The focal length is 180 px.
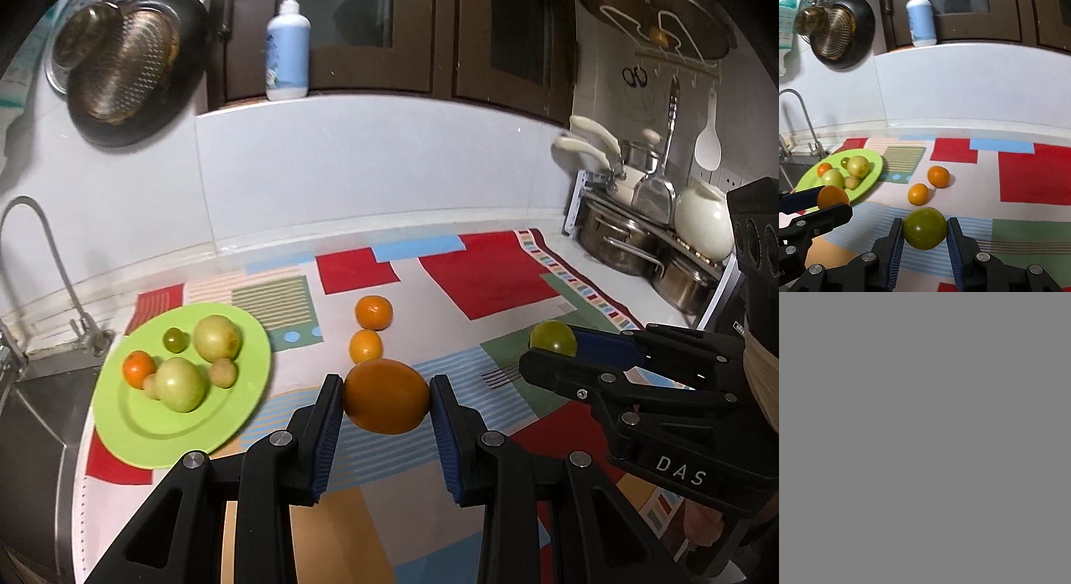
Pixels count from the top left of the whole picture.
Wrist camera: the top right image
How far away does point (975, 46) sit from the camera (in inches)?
13.44

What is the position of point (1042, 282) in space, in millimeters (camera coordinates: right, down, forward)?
(49, 53, 45)

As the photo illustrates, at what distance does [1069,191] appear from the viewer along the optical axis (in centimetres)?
25.0

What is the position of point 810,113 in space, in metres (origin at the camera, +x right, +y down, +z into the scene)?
(-0.421, -0.137, 0.568)

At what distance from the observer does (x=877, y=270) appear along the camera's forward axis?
0.212 ft

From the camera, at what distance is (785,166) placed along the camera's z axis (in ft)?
1.78

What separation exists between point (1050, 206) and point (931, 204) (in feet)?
0.67

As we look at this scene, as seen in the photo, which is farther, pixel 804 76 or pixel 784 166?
pixel 784 166

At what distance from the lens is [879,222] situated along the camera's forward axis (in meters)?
0.26

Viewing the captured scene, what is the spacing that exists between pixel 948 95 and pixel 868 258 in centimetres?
39.9

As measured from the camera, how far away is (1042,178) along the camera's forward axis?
0.29 metres

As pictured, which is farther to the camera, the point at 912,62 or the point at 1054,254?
the point at 912,62

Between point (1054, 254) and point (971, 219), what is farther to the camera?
point (971, 219)

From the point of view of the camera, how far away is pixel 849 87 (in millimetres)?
475

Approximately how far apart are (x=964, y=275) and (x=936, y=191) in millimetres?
244

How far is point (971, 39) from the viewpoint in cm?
39.1

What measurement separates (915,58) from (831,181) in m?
0.33
